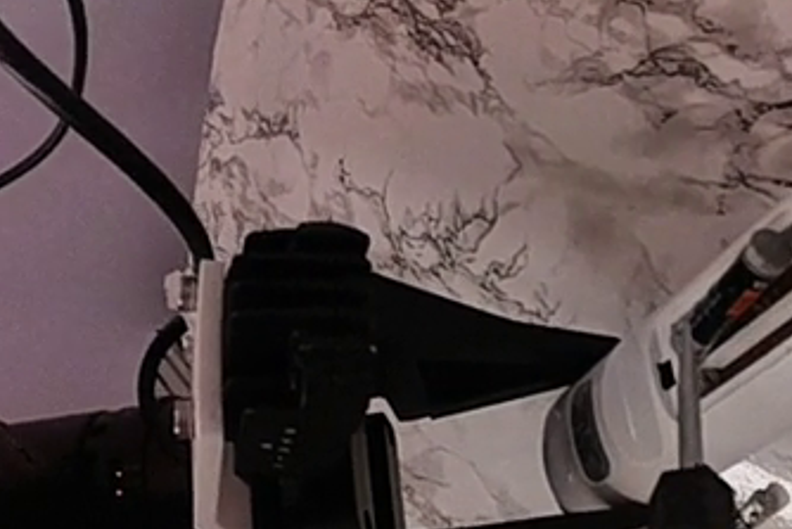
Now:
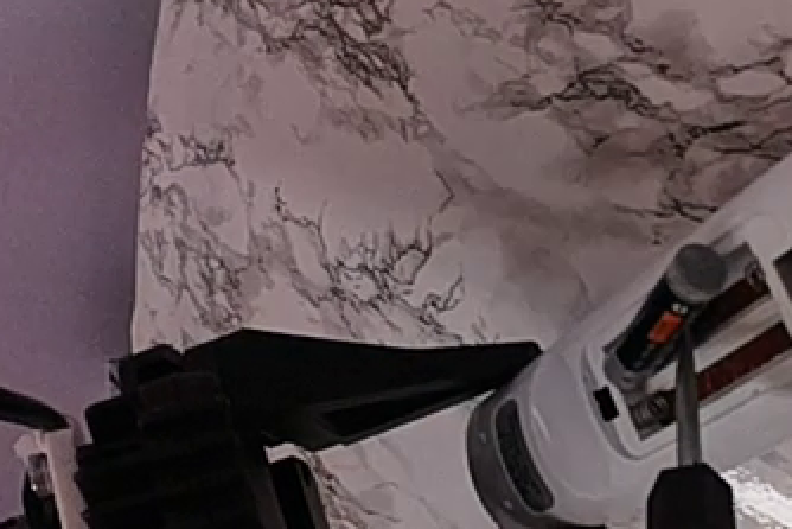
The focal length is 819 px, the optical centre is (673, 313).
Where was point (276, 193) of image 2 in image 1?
[340, 164]
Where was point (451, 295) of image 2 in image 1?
[515, 262]
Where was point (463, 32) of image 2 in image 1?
[536, 11]
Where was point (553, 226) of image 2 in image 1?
[619, 196]
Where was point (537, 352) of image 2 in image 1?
moved
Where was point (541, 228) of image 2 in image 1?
[607, 198]
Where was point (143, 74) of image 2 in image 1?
[205, 51]
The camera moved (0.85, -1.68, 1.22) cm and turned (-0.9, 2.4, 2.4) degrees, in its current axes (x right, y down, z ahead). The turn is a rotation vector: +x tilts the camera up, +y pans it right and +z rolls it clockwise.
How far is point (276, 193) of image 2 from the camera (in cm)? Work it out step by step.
Same point in image 1: (340, 164)
Lens distortion: too large to triangulate
Depth ≈ 42.4 cm
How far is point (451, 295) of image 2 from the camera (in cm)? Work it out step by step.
Same point in image 1: (515, 262)
Lens distortion: small
With the camera's turn undone = (515, 262) rotated by (0.9, -2.4, -2.4) degrees = (477, 256)
Disparity in y = 256 - 295 = -39 px
Pixels from centre = 256 - 313 = -57 px
Depth = (focal length · move down - pixels from centre · move ahead) / disparity = (819 · (-1.68) - (-57) · 1.22) / (-39) = (-1375.92 - (-69.54)) / (-39) = -1306.38 / (-39) = 33.5 cm
